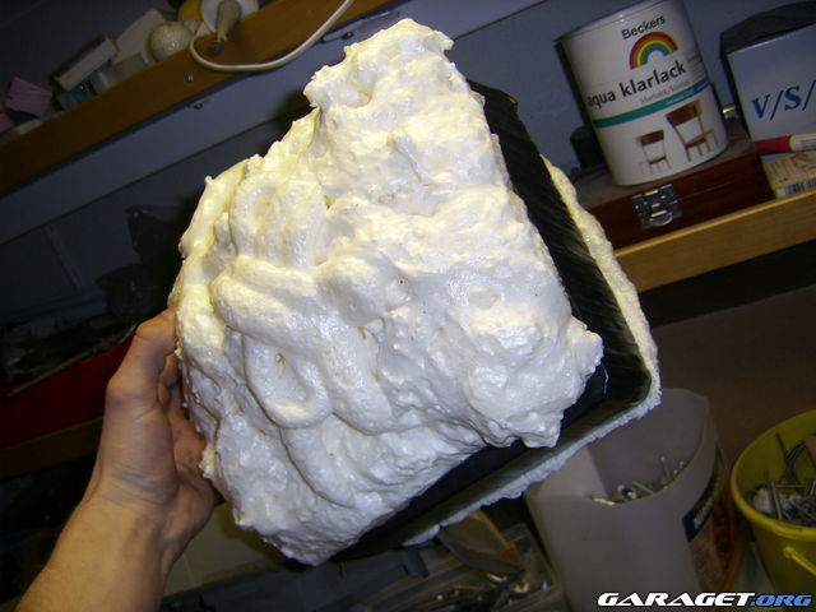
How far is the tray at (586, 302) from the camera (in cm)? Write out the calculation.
Opposite edges: (489, 84), (357, 559)
Actual size ≈ 27.8 cm
Size in pixels = √((489 - 357)² + (559 - 84)²) = 493 px
Focal length ≈ 830 px
Depth = focal length · actual size / size in pixels = 830 · 27.8 / 493 = 46.8 cm
